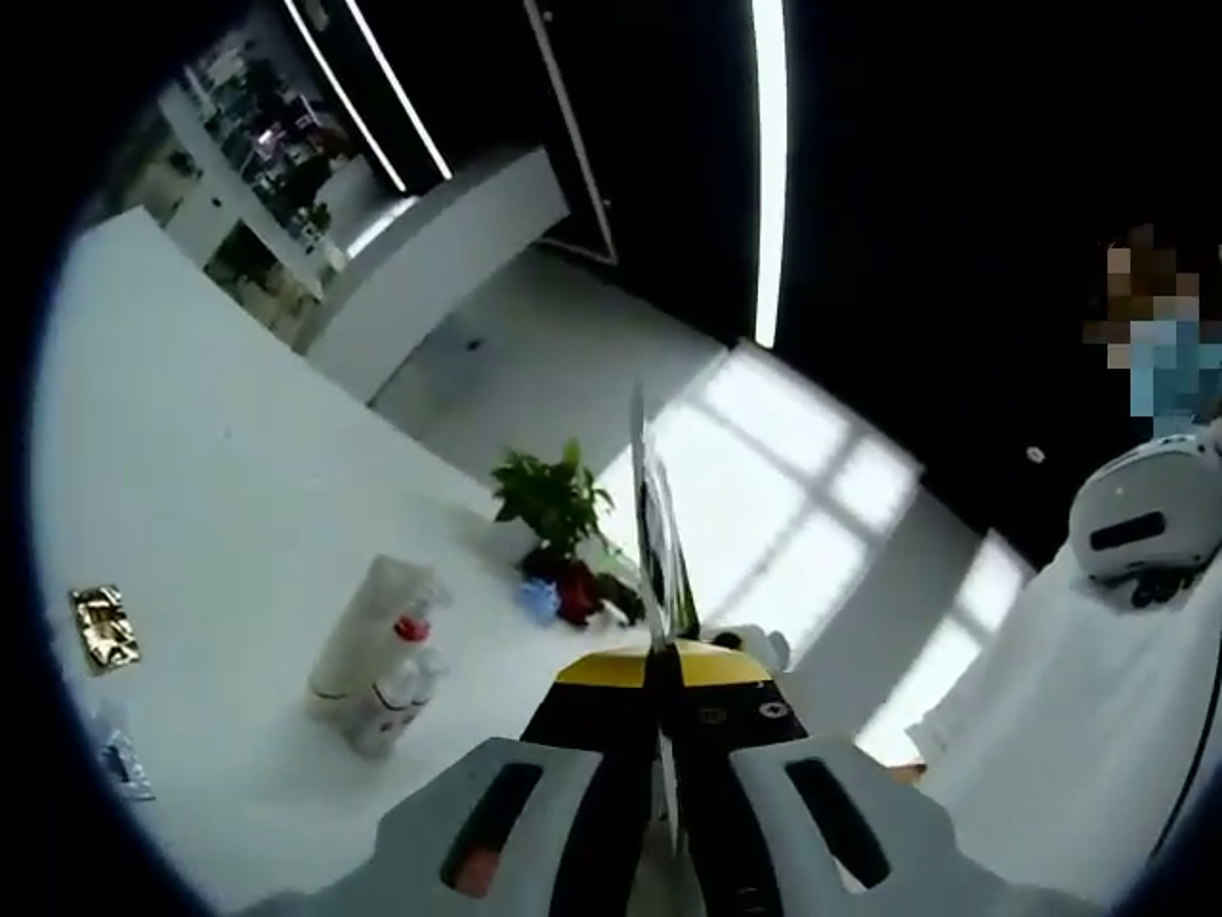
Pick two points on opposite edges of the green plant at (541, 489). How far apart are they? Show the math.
Physical size: about 32.5 cm
Edge pixels: (518, 452), (577, 546)
Size in pixels = sqrt((577 - 518)^2 + (546 - 452)^2) = 111 px
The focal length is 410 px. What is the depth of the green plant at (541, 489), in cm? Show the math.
Depth = focal length * physical size / size in pixels = 410 * 32.5 / 111 = 120.0 cm
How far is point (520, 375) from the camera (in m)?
2.911
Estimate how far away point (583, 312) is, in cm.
306.8
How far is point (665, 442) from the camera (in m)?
2.623
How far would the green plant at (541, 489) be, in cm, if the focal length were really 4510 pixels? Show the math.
Depth = focal length * physical size / size in pixels = 4510 * 32.5 / 111 = 1320.5 cm
